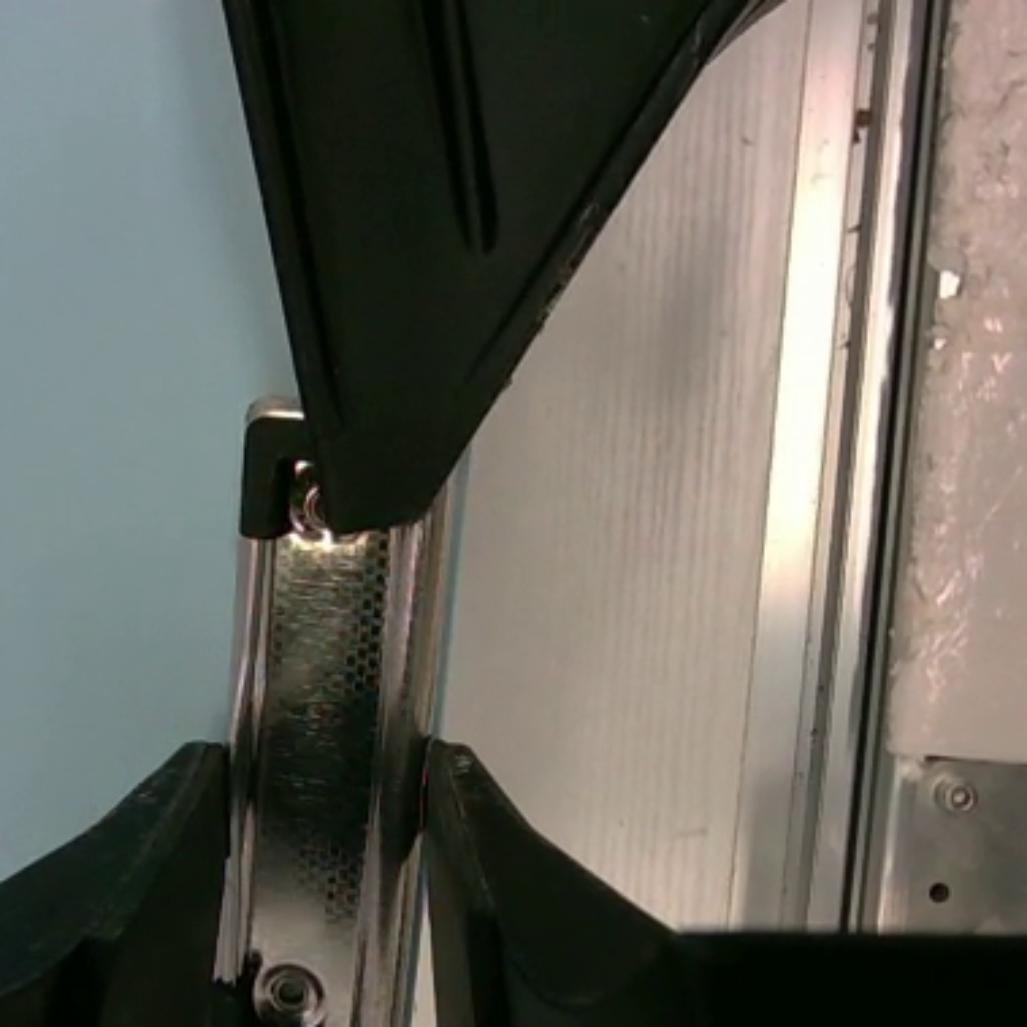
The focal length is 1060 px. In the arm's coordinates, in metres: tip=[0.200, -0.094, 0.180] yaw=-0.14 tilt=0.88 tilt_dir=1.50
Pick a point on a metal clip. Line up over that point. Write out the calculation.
Metal clip: at (318, 697)
Spot straight below the gripper: (323, 772)
Gap right in the picture ≈ 0.001 m
Gap up in the picture ≈ 0.010 m
Picture right, in the arm's axes = (cos(yaw), sin(yaw)) = (cos(-0.14), sin(-0.14)) = (0.990, -0.140)
Picture up, in the arm's axes = (-sin(yaw), cos(yaw)) = (0.140, 0.990)
Move = gap right × picture right + gap up × picture up = 0.001 × (0.990, -0.140) + 0.010 × (0.140, 0.990) = (0.002, 0.010) m
Goal = tip + move = (0.200, -0.094) + (0.002, 0.010) = (0.202, -0.084) m
Length of the move = √(0.002² + 0.010²) = 0.010 m
Lined up to begin with (within 0.02 m)? 0.010 < 0.02, so yes
